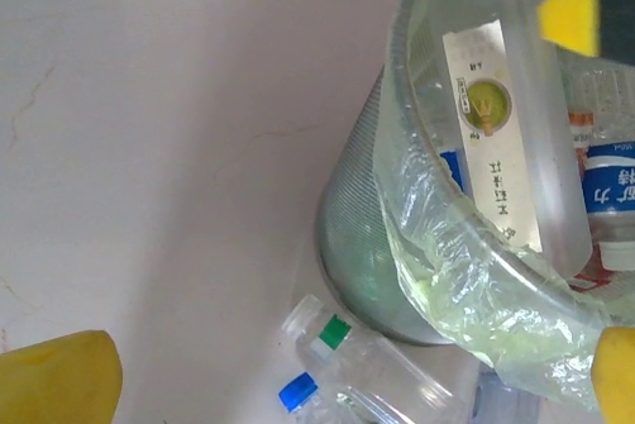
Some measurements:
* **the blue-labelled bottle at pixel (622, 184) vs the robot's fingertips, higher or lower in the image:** higher
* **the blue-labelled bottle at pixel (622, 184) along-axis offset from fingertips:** 23 cm
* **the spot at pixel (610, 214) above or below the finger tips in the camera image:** above
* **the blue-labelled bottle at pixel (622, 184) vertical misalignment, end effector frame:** 8 cm down
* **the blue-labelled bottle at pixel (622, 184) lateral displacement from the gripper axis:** 18 cm right
